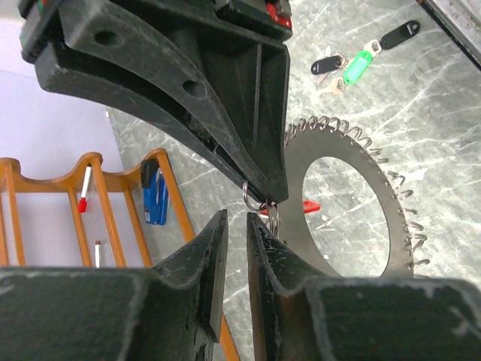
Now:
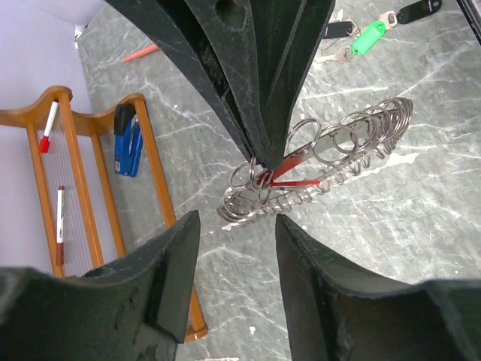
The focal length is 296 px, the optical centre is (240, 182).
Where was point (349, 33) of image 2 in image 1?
[339, 66]
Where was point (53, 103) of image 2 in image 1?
[87, 168]
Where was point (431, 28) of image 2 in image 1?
[414, 48]
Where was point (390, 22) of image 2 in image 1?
[375, 49]
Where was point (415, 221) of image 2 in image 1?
[437, 238]
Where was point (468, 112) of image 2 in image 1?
[469, 121]
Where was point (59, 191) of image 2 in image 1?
[96, 246]
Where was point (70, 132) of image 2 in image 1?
[102, 192]
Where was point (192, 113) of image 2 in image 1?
hidden
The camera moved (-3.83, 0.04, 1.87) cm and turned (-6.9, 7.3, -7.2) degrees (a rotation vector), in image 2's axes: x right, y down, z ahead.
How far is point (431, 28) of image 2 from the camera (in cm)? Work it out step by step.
Match in image 1: (414, 48)
Lens distortion: small
With the camera's turn undone = (414, 48) rotated by (6.9, -7.3, 7.2) degrees = (392, 35)
Parallax in x = 392 - 431 = -39 px
Pixels from centre = 392 - 240 = 152 px
Depth = (focal length · move right - pixels from centre · move ahead) / parallax = (296 · (-3.83) - 152 · 1.87) / (-39) = (-1133.68 - 284.24) / (-39) = -1417.92 / (-39) = 36.4 cm
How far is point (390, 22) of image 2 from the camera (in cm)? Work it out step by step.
Match in image 1: (375, 49)
Lens distortion: small
With the camera's turn undone = (375, 49) rotated by (6.9, -7.3, 7.2) degrees = (356, 28)
Parallax in x = 356 - 390 = -34 px
Pixels from centre = 356 - 240 = 116 px
Depth = (focal length · move right - pixels from centre · move ahead) / parallax = (296 · (-3.83) - 116 · 1.87) / (-34) = (-1133.68 - 216.92) / (-34) = -1350.6 / (-34) = 39.7 cm
